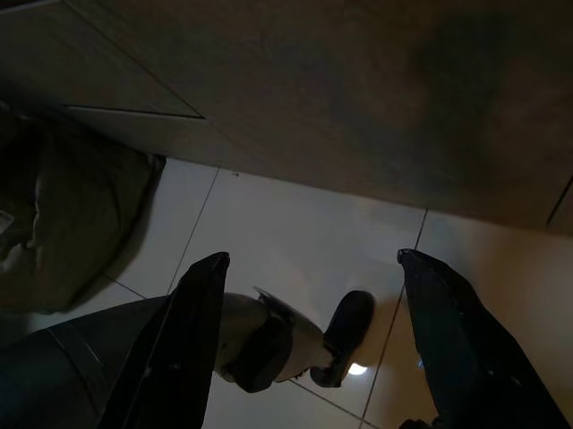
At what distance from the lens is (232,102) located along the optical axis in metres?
0.500

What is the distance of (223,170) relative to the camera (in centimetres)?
97.2

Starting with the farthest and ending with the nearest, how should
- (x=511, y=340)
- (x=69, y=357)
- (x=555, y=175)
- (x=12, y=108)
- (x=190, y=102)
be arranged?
(x=12, y=108), (x=190, y=102), (x=555, y=175), (x=69, y=357), (x=511, y=340)

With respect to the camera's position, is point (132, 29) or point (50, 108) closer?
point (132, 29)

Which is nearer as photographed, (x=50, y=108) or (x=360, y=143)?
(x=360, y=143)

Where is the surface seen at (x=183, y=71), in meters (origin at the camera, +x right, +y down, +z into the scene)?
(-0.134, -0.166, 0.458)

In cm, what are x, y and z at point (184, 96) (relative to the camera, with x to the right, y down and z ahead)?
(-15.6, -15.9, 54.1)

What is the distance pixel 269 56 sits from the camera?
0.356m

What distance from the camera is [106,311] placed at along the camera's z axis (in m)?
0.268

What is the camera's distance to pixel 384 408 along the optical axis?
627mm

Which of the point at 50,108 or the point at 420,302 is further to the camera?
the point at 50,108

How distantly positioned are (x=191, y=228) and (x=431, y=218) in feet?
2.005

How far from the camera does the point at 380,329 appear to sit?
2.179 ft

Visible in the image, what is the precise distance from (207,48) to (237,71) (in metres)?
0.040

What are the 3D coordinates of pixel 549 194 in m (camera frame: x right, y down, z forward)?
(0.310, -0.007, 0.425)

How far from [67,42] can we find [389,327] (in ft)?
2.267

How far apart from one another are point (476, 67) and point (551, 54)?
4.6cm

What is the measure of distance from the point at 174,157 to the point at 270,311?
76.6 cm

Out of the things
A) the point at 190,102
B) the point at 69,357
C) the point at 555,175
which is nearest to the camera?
the point at 69,357

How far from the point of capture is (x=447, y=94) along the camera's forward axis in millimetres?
313

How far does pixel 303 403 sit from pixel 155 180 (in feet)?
2.539

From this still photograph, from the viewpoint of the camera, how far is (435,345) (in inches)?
3.36

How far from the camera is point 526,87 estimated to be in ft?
0.892
